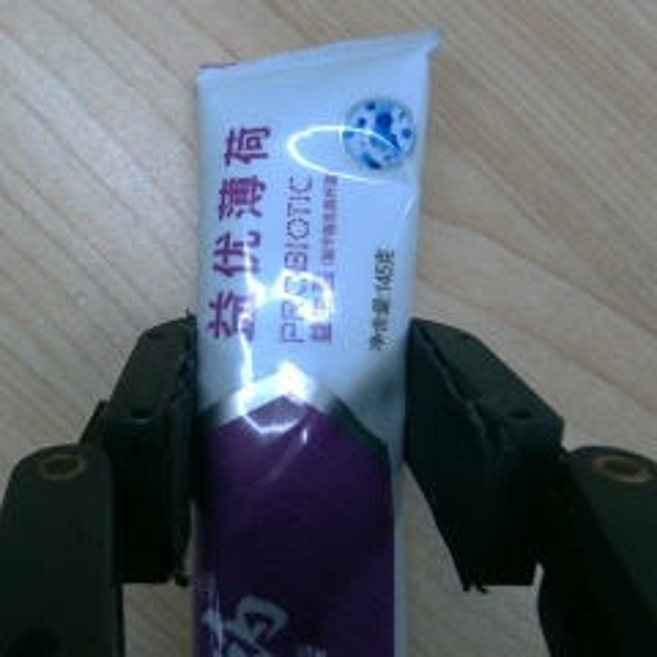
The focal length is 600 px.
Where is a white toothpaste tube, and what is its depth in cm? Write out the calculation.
Position in the image: (313, 116)
Edge pixels: (199, 342), (405, 344)
Apparent size = sqrt((405 - 199)^2 + (344 - 342)^2) = 206 px
Physical size ≈ 2.9 cm
Depth = focal length * physical size / apparent size = 600 * 2.9 / 206 = 8.4 cm
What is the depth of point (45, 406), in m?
0.11
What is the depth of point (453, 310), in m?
0.12
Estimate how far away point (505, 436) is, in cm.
6.6
